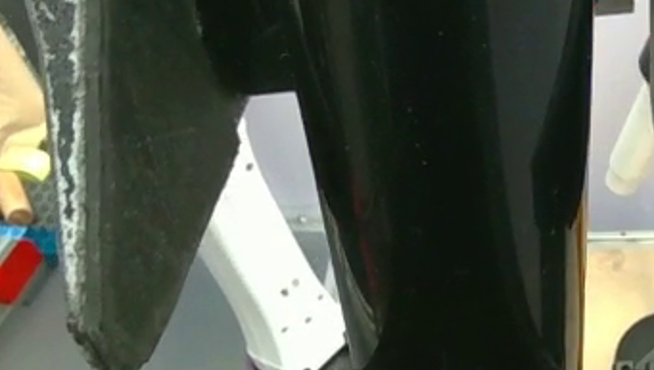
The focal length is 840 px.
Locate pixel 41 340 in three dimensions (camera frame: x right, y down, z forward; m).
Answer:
(-0.277, 0.156, 0.872)

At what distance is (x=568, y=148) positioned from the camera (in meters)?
0.099

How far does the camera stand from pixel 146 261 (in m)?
0.123

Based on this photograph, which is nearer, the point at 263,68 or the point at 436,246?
the point at 436,246

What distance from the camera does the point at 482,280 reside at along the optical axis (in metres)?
0.102

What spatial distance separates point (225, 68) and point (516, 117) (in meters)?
0.077

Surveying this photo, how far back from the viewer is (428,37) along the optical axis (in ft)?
0.288

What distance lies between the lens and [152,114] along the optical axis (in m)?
0.130

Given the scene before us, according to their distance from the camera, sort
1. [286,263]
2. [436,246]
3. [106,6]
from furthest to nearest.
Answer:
[286,263], [106,6], [436,246]

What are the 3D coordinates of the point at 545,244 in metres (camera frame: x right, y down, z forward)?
(0.028, 0.007, 0.103)

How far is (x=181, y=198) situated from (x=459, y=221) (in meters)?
0.053

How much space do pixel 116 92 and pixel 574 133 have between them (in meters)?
0.061

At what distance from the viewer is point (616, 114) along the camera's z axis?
0.767m

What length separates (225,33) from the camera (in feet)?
0.523

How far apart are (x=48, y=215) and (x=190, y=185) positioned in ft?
2.911

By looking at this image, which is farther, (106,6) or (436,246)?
(106,6)

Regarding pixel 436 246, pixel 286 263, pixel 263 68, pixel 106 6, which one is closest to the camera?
pixel 436 246

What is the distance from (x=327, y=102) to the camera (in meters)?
0.099

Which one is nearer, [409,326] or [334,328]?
[409,326]

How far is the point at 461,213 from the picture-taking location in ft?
0.319

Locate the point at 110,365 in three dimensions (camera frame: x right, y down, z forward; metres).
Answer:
(-0.027, 0.023, 0.112)

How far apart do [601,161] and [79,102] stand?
2.470 ft

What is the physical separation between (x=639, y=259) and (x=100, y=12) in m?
0.761
